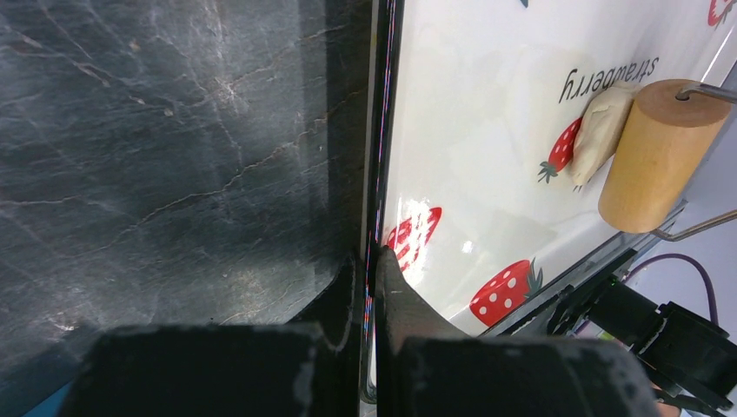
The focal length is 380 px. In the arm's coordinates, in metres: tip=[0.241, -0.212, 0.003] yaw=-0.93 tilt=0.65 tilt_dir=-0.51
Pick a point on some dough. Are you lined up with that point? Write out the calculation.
Dough: at (607, 110)
Where the gripper would land if lowered vertically: (362, 250)
Gap right in the picture: about 0.159 m
Gap up in the picture: about 0.025 m
Picture right, in the arm's axes = (cos(yaw), sin(yaw)) = (cos(-0.93), sin(-0.93)) = (0.598, -0.802)
Picture up, in the arm's axes = (-sin(yaw), cos(yaw)) = (0.802, 0.598)
Move = gap right * picture right + gap up * picture up = 0.159 * (0.598, -0.802) + 0.025 * (0.802, 0.598) = (0.115, -0.113) m
Target = tip + move = (0.241, -0.212) + (0.115, -0.113) = (0.356, -0.325) m
Distance to move = sqrt(0.115^2 + (-0.113)^2) = 0.161 m
Lined up (within 0.02 m)? 0.161 >= 0.02, so no
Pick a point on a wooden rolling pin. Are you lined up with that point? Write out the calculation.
Wooden rolling pin: at (671, 128)
Where the gripper would land if lowered vertically: (362, 250)
Gap right in the picture: about 0.166 m
Gap up in the picture: about 0.023 m
Picture right, in the arm's axes = (cos(yaw), sin(yaw)) = (cos(-0.93), sin(-0.93)) = (0.598, -0.802)
Picture up, in the arm's axes = (-sin(yaw), cos(yaw)) = (0.802, 0.598)
Move = gap right * picture right + gap up * picture up = 0.166 * (0.598, -0.802) + 0.023 * (0.802, 0.598) = (0.118, -0.119) m
Target = tip + move = (0.241, -0.212) + (0.118, -0.119) = (0.359, -0.331) m
Distance to move = sqrt(0.118^2 + (-0.119)^2) = 0.168 m
Lined up (within 0.02 m)? 0.168 >= 0.02, so no
